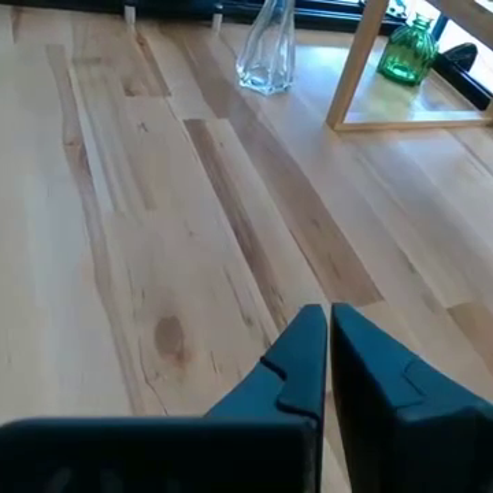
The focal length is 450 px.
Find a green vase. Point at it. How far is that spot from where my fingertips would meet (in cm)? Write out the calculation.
Where the fingertips would meet: pixel (328, 322), depth ≈ 10.9 cm
Green vase: pixel (411, 47), depth ≈ 57.3 cm
Forward = object depth − fingertip depth = 57.3 − 10.9 = 46.4 cm
Right of the fingertips ≈ 15.4 cm
Down from the fingertips ≈ -27.8 cm
Total distance = √(forward² + right² + down²) = √(46.4² + 15.4² + (-27.8)²) = 56.2 cm
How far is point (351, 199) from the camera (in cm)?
39.2
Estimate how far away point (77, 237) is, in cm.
29.2
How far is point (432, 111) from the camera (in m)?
0.557
